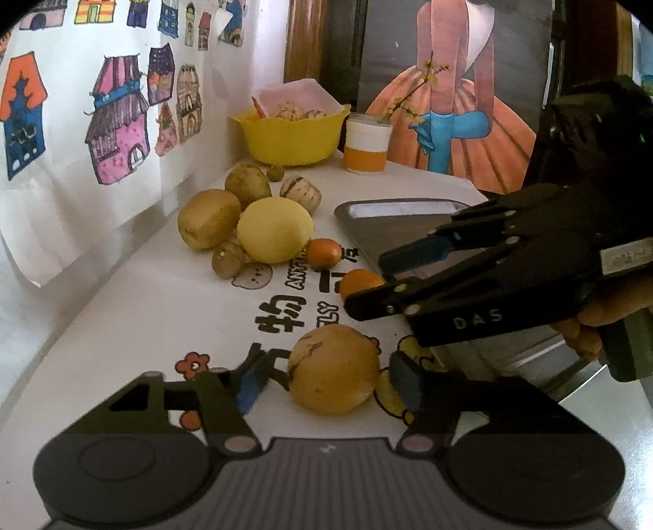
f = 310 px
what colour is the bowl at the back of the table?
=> yellow
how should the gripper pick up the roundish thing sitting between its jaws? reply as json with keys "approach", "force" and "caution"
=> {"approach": "center the jaws on both sides and close them evenly around its middle", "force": "gentle but firm", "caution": "it's rounded and could roll, so close slowly and check the grip before lifting"}
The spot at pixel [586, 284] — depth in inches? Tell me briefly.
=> 3.2in from the camera.
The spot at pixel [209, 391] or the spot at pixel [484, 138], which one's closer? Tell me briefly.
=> The spot at pixel [209, 391].
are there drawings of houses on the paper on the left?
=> yes, several of them
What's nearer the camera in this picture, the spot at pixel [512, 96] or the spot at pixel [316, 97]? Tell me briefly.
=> The closer one is the spot at pixel [316, 97].
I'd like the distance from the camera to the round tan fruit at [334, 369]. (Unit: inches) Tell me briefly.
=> 5.1in from the camera.
